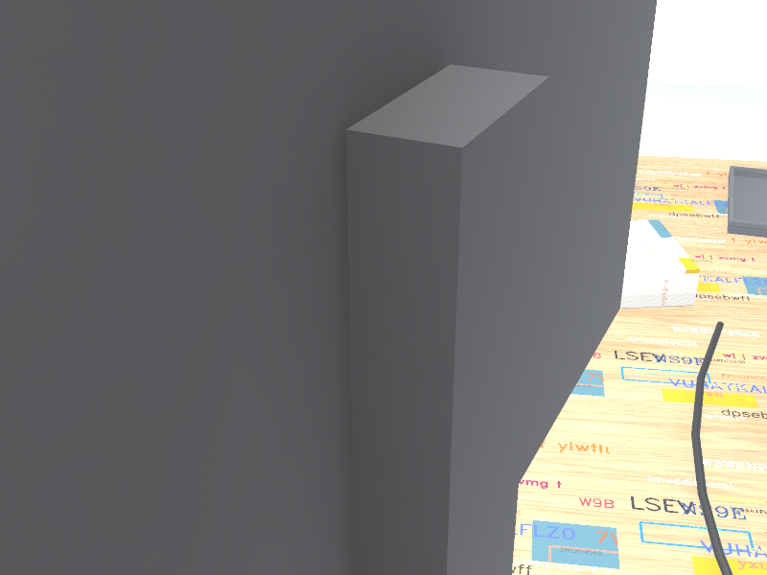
**Less than 69 inches between the lens and point (683, 254)? True or false?**
True.

**Give the depth of point (342, 408) relative to the camera. Answer in inches. Roughly is fine. Just the number.**
9

**Say the depth of point (742, 292). Answer in inches. Roughly is fine. Just the number.**
30

**Along the viewing direction, how far away is point (94, 271) in inches? Roughly is fine. Just the number.**
6

**In this image, is point (481, 258) over 10 inches away from the camera? True or false?**
False.

